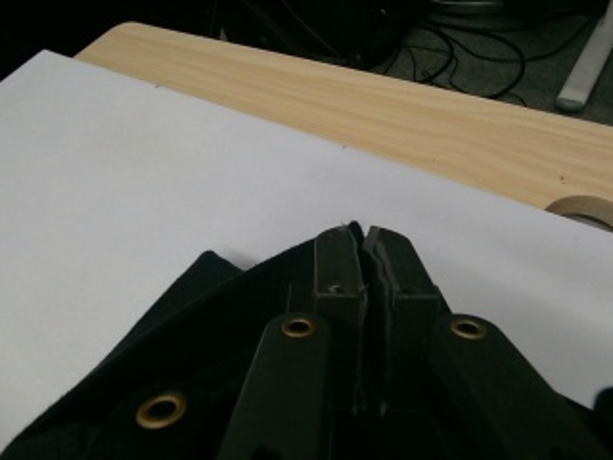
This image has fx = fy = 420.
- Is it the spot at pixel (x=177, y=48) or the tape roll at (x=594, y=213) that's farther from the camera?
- The spot at pixel (x=177, y=48)
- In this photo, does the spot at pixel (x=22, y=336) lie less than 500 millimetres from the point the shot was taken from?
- Yes
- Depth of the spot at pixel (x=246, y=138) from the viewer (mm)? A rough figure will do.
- Roughly 304 millimetres
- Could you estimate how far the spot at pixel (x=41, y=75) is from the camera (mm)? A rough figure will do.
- Roughly 442 millimetres
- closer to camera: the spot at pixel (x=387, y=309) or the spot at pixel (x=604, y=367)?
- The spot at pixel (x=387, y=309)
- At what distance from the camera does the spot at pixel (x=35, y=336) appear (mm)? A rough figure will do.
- Roughly 248 millimetres
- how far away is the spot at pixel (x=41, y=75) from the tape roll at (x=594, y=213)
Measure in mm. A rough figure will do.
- Roughly 514 millimetres
